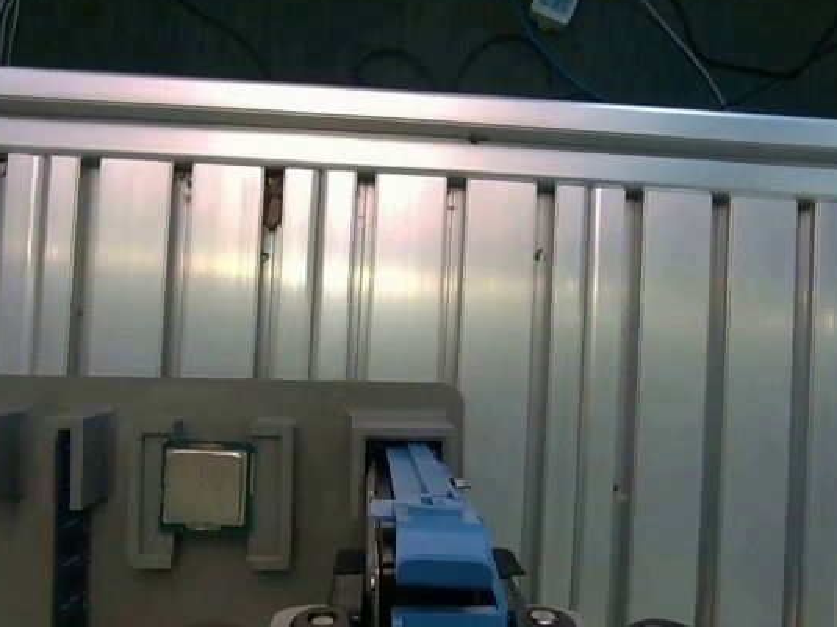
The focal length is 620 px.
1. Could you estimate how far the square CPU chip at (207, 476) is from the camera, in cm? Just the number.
24.4
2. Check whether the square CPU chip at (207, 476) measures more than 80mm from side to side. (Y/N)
N
